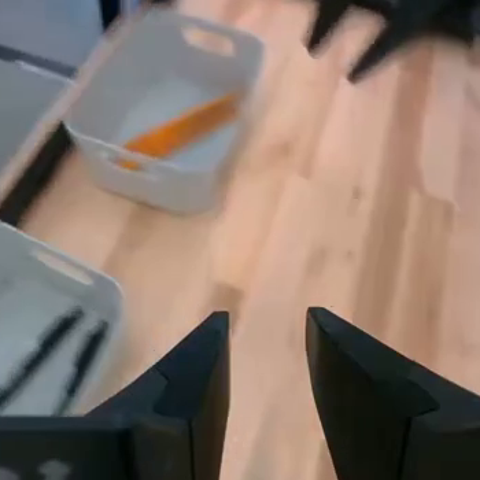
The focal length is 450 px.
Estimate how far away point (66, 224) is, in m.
0.43
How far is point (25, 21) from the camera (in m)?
1.83
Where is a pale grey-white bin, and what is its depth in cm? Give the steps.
Location: (163, 74)
Edges: (87, 82), (242, 133)
Size in the image = √((242 - 87)² + (133 - 82)²) = 163 px
True size ≈ 17.2 cm
Depth = focal length × true size / size in the image = 450 × 17.2 / 163 = 47.5 cm
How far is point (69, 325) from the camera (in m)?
0.38
